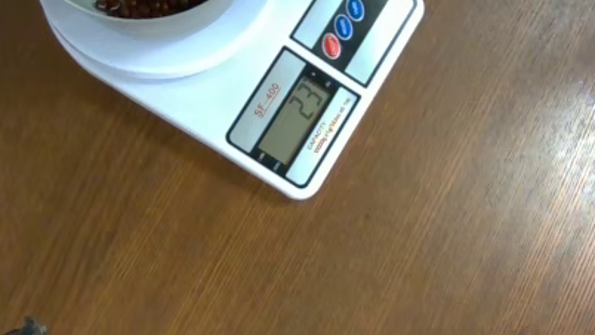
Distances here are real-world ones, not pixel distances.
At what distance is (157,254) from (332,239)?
0.106 metres

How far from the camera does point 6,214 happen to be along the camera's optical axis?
284 millimetres

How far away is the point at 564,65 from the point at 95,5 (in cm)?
29.6

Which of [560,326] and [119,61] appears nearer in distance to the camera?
[119,61]

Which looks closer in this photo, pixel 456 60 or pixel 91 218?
pixel 91 218

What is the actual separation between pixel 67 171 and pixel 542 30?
0.322 meters

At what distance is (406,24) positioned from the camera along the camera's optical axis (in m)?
0.307

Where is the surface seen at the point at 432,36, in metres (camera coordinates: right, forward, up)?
(0.089, 0.324, 0.086)

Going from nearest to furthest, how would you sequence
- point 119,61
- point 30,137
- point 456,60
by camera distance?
1. point 119,61
2. point 30,137
3. point 456,60

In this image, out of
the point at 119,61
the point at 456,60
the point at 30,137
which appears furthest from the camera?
the point at 456,60

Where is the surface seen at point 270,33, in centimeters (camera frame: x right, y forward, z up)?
(-1.7, 29.1, 8.0)

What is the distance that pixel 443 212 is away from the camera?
0.992 feet

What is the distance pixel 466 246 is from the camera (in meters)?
0.299

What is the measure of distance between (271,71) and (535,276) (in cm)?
20.5

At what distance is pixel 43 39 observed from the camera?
12.03 inches

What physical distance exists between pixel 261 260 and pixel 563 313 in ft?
0.619

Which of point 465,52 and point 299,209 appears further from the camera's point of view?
point 465,52

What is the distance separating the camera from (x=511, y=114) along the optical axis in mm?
318

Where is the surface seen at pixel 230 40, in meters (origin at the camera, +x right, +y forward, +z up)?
(-0.039, 0.277, 0.072)

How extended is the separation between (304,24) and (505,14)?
0.461ft

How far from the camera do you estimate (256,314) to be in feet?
0.927

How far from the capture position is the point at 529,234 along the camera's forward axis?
11.96 inches

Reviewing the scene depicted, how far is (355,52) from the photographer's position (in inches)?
11.77
